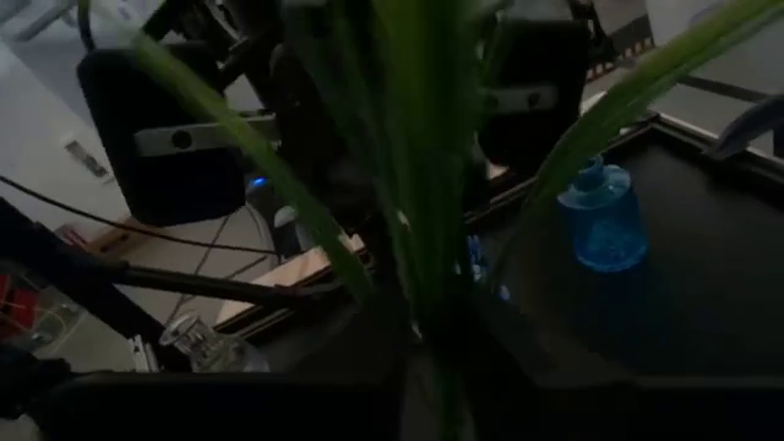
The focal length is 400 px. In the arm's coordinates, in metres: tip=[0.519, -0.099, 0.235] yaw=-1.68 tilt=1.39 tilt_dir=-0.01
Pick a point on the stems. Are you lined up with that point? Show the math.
Stems: at (423, 282)
Going straight down, the gripper lands at: (433, 289)
Error right in the picture ≈ 0.002 m
Error up in the picture ≈ -0.010 m
Picture right, in the arm's axes = (cos(yaw), sin(yaw)) = (cos(-1.68), sin(-1.68)) = (-0.109, -0.994)
Picture up, in the arm's axes = (-sin(yaw), cos(yaw)) = (0.994, -0.109)
Move = error right × picture right + error up × picture up = 0.002 × (-0.109, -0.994) + (-0.010) × (0.994, -0.109) = (-0.010, -0.001) m
Goal = tip + move = (0.519, -0.099) + (-0.010, -0.001) = (0.509, -0.100) m
Distance to move = √((-0.010)² + (-0.001)²) = 0.010 m
Lined up (within 0.02 m)? 0.010 < 0.02, so yes
